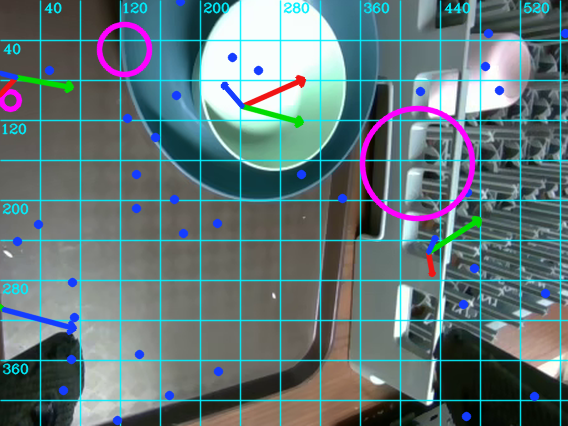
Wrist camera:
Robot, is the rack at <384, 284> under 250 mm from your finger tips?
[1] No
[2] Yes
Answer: 1
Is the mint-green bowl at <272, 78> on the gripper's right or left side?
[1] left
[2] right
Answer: 2
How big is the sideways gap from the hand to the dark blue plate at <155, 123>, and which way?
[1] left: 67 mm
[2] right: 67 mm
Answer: 1
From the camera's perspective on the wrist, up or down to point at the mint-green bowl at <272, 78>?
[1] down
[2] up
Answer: 2
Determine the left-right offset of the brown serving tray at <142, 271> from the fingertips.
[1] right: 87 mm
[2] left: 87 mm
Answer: 2
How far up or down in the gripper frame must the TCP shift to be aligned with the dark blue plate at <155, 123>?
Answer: up: 7 mm
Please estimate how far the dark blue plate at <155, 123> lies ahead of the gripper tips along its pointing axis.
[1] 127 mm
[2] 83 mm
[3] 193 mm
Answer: 3
